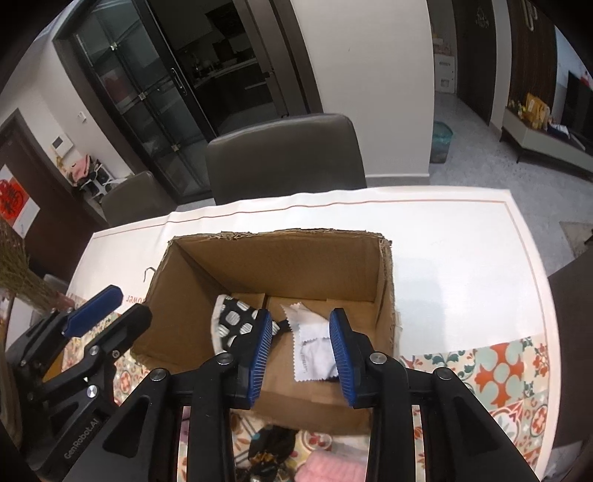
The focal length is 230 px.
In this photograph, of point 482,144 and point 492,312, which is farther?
point 482,144

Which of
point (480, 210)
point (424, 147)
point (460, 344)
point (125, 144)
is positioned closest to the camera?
point (460, 344)

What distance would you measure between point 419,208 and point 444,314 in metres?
0.190

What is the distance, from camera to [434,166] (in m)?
1.364

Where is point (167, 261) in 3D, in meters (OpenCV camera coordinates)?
(-0.151, 0.007, 0.230)

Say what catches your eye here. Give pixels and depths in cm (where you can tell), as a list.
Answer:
- spotted cloth (235, 321): 26.7 cm
- open cardboard box (282, 255): 22.3 cm
- white zigzag-edged cloth (312, 342): 26.4 cm
- dark scarf (270, 453)

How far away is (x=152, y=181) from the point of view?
0.538m

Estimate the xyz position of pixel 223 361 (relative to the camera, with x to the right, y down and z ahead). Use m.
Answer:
(-0.028, 0.039, 0.074)

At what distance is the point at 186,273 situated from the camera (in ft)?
0.846

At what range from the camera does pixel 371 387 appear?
6.5 cm

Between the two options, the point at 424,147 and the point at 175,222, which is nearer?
the point at 175,222

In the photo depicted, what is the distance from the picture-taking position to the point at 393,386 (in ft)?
0.198

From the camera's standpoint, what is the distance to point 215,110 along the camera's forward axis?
2.610 m

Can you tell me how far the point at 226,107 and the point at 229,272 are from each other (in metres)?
3.426

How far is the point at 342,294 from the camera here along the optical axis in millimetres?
274

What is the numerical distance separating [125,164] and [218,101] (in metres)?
1.915

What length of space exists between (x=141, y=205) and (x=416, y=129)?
4.300 feet

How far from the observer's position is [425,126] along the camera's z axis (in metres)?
0.953
